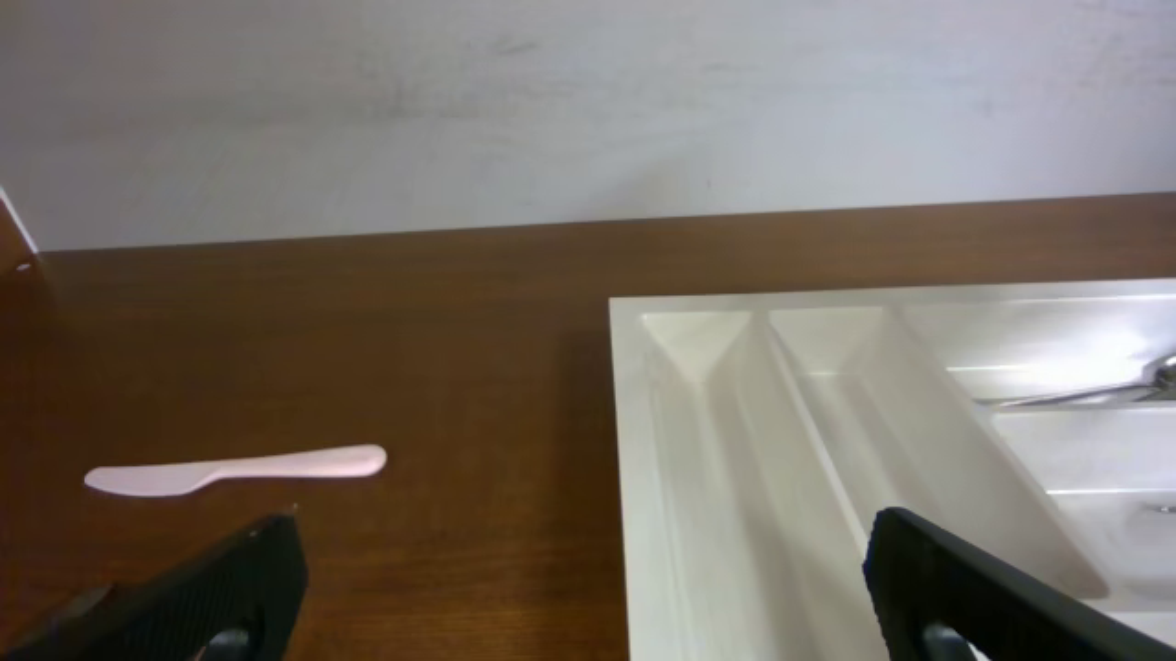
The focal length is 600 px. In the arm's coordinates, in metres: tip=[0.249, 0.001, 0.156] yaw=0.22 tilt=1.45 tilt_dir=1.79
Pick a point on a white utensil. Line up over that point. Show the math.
White utensil: at (357, 459)
Where the gripper would land: below the image
Offset right in the image ≈ -0.139 m
Offset up in the image ≈ 0.185 m
Image right, in the arm's axes = (cos(yaw), sin(yaw)) = (cos(0.22), sin(0.22)) = (0.976, 0.218)
Image up, in the arm's axes = (-sin(yaw), cos(yaw)) = (-0.218, 0.976)
Move = offset right * image right + offset up * image up = -0.139 * (0.976, 0.218) + 0.185 * (-0.218, 0.976) = (-0.176, 0.150) m
Goal = tip + move = (0.249, 0.001) + (-0.176, 0.150) = (0.073, 0.151) m
Distance to move = sqrt((-0.176)^2 + 0.150^2) = 0.231 m
Lined up before the move (within 0.02 m)? 0.231 >= 0.02, so no
